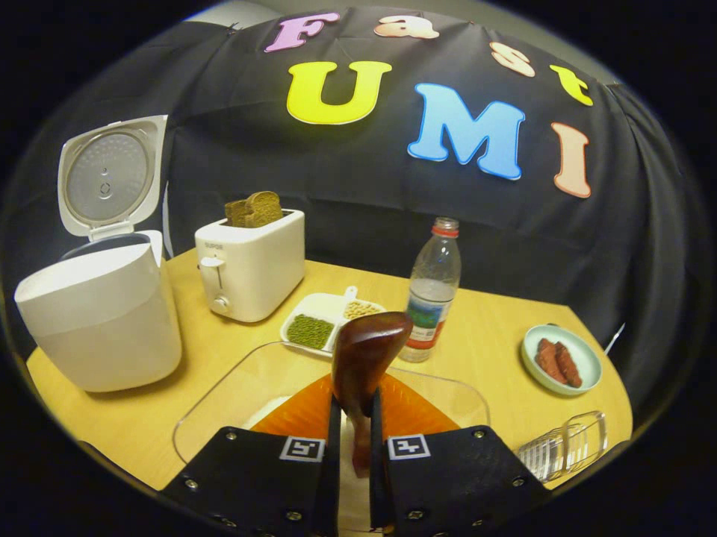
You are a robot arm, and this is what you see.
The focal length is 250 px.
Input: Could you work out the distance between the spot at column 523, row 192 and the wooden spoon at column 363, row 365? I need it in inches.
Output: 29.2 inches
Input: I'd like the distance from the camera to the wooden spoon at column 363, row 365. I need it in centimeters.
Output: 8.5 centimeters
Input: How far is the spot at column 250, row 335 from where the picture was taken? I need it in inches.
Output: 13.2 inches
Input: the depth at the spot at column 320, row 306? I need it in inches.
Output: 16.6 inches
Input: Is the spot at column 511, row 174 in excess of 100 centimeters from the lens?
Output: nope
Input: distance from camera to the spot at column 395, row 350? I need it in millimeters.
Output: 84 millimeters
